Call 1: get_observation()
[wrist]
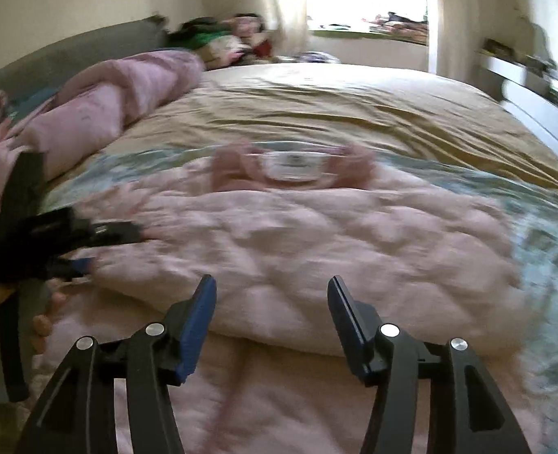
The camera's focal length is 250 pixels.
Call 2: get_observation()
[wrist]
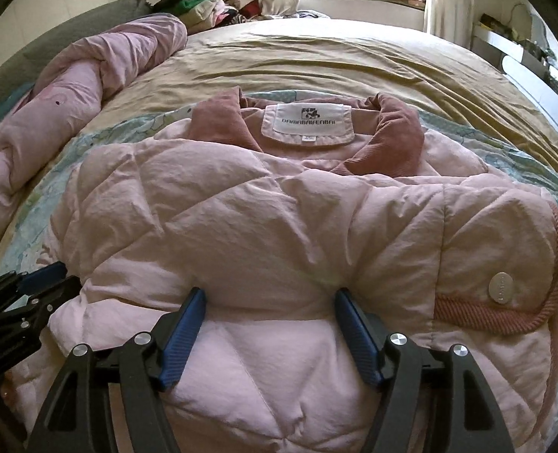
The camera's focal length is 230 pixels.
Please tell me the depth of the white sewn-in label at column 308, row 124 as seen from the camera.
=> 215 millimetres
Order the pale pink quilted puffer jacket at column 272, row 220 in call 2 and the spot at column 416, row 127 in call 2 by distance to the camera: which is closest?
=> The pale pink quilted puffer jacket at column 272, row 220 in call 2
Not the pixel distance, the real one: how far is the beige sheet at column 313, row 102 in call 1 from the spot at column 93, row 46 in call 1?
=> 1490 millimetres
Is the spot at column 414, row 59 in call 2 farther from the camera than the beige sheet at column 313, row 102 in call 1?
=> No
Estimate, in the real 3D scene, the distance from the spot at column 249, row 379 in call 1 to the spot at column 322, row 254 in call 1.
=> 110 millimetres
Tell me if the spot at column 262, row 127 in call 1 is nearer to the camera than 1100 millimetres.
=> Yes
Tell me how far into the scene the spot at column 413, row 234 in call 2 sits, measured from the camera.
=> 93 millimetres
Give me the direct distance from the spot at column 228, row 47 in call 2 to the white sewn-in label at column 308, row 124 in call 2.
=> 664 millimetres
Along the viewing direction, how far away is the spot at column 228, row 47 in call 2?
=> 599 millimetres
